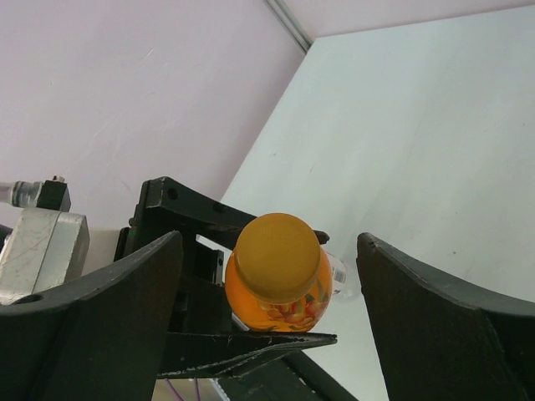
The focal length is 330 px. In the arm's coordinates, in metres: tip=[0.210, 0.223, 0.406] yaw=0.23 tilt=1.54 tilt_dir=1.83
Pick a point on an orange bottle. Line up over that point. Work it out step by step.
Orange bottle: at (277, 275)
Where the gripper would land: (271, 241)
Gap right in the picture ~ -0.002 m
Gap up in the picture ~ -0.014 m
Picture right, in the arm's axes = (cos(yaw), sin(yaw)) = (cos(0.23), sin(0.23)) = (0.974, 0.228)
Picture up, in the arm's axes = (-sin(yaw), cos(yaw)) = (-0.228, 0.974)
Move = gap right * picture right + gap up * picture up = -0.002 * (0.974, 0.228) + (-0.014) * (-0.228, 0.974) = (0.001, -0.014) m
Goal = tip + move = (0.210, 0.223) + (0.001, -0.014) = (0.211, 0.209) m
Length of the move = sqrt(0.001**2 + (-0.014)**2) = 0.014 m
Already lined up (within 0.02 m)? 0.014 < 0.02, so yes
